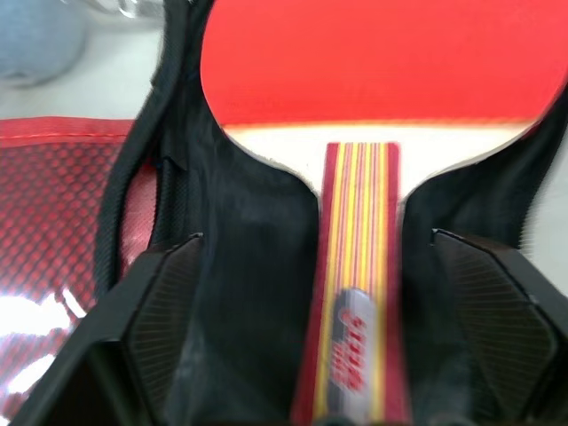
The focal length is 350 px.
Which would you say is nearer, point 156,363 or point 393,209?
point 156,363

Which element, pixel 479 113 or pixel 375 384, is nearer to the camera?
pixel 375 384

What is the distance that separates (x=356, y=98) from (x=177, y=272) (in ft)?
0.34

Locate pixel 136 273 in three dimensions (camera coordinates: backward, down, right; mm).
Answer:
(-73, 13, -30)

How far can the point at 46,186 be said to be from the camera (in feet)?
0.53

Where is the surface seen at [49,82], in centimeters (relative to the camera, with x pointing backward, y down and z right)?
(-20.7, -7.8, -13.7)

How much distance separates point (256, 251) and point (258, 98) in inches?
2.65

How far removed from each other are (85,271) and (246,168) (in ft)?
0.26

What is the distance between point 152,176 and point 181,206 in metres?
0.02

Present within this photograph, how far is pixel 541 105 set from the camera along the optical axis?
0.13 metres

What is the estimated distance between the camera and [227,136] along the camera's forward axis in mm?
155

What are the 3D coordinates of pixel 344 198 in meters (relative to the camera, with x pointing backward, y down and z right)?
(-0.124, -0.005, 0.023)

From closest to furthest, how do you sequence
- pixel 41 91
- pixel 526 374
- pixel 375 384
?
pixel 526 374
pixel 375 384
pixel 41 91

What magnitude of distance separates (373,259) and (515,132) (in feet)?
0.24

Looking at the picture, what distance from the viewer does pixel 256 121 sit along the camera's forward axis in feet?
0.49

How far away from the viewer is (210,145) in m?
0.16

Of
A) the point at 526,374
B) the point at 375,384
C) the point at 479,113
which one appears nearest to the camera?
the point at 526,374

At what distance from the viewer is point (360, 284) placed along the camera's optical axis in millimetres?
108

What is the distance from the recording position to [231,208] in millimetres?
149

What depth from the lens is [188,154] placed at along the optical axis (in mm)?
164

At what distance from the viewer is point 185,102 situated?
172mm

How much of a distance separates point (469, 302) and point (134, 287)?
77 millimetres

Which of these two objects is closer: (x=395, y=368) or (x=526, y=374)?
(x=526, y=374)
